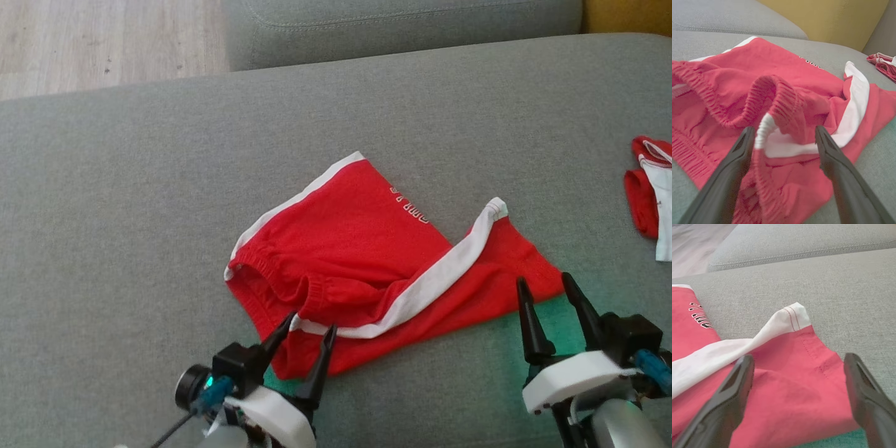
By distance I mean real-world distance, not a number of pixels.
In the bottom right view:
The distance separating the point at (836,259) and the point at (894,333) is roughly 21.0 centimetres.
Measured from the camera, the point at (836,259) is 36.3 centimetres away.
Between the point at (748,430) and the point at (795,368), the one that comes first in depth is the point at (748,430).
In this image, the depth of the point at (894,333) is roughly 19.2 centimetres.
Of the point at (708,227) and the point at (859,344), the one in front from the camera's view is the point at (859,344).
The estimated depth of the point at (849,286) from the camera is 26.9 centimetres.
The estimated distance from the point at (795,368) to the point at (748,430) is 5.9 centimetres.
